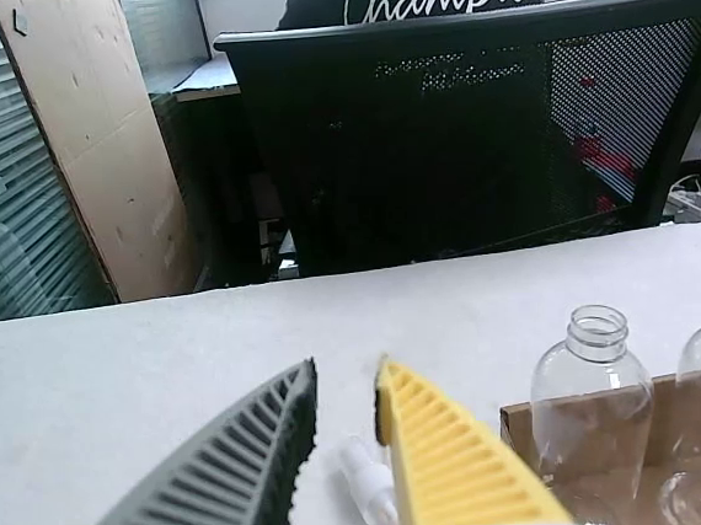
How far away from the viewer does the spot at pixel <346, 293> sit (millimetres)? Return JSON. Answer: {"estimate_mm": 446}
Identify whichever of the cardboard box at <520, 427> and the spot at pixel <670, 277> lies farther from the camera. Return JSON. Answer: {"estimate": "spot at pixel <670, 277>"}
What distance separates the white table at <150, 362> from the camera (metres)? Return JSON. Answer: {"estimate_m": 0.402}
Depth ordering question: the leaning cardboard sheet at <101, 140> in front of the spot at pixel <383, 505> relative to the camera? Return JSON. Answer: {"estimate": false}
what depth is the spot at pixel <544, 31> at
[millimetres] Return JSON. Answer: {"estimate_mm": 450}
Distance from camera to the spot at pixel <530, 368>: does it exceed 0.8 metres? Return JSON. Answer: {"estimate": false}
